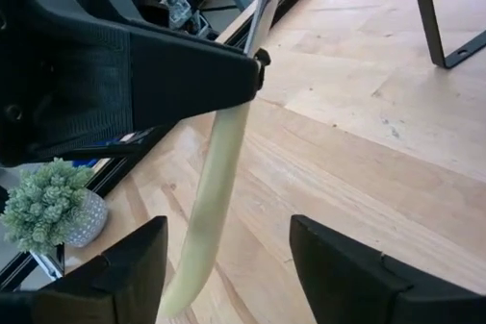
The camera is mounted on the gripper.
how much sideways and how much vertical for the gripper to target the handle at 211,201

Left by 0.6 cm; up by 1.0 cm.

